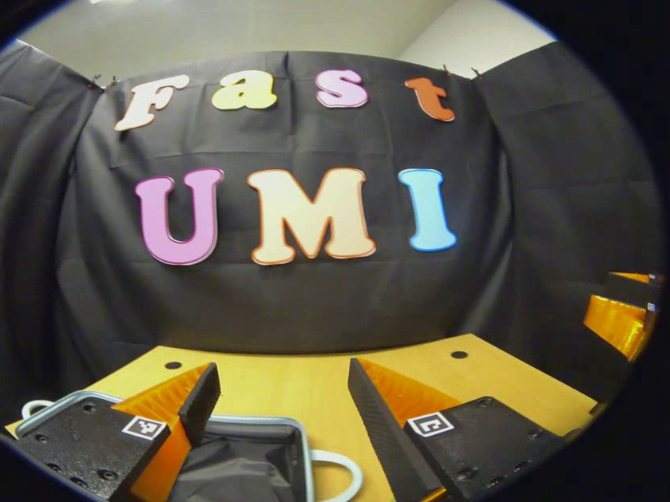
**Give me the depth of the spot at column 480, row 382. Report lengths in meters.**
0.452m

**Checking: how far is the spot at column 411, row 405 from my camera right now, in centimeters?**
9.3cm

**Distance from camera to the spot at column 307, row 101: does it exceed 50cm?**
yes

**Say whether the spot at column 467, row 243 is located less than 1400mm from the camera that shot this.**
yes

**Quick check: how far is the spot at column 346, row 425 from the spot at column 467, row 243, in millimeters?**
674mm

